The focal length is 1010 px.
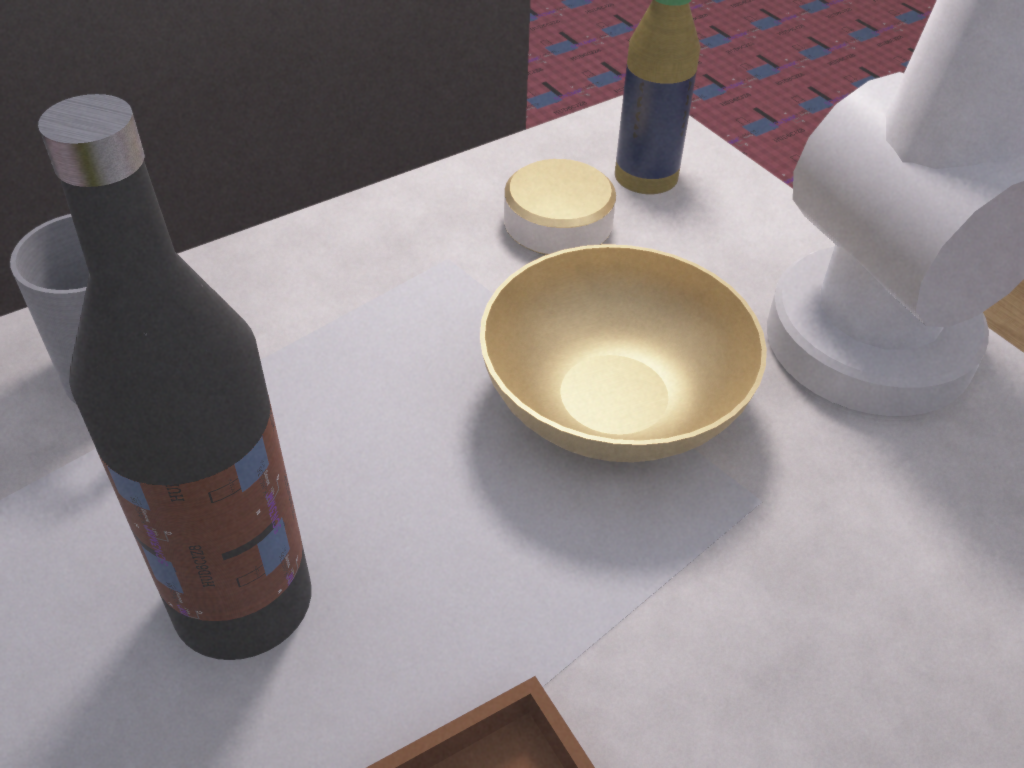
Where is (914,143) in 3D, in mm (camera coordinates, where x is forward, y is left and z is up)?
(564, -224, 134)

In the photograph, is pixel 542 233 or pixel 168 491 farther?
pixel 542 233

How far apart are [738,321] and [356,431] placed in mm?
255

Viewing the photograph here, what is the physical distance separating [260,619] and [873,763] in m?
0.31

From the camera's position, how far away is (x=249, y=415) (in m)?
0.42

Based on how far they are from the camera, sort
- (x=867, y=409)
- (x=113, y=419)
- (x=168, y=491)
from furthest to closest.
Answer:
(x=867, y=409)
(x=168, y=491)
(x=113, y=419)

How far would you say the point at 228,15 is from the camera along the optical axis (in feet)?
2.90

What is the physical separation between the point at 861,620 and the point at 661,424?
167 mm

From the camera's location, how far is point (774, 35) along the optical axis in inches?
95.13

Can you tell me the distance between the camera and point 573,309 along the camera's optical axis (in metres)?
0.69

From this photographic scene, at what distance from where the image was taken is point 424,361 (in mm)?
684

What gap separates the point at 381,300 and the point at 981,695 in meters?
0.45

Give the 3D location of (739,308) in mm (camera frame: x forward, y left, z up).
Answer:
(650, -146, 49)

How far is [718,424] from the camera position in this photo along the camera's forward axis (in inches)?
22.63

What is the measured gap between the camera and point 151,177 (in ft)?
3.09

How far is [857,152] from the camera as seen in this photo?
23.38 inches

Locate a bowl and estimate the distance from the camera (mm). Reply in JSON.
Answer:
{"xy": [622, 351], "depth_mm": 688}

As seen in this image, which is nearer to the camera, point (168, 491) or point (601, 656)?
point (168, 491)
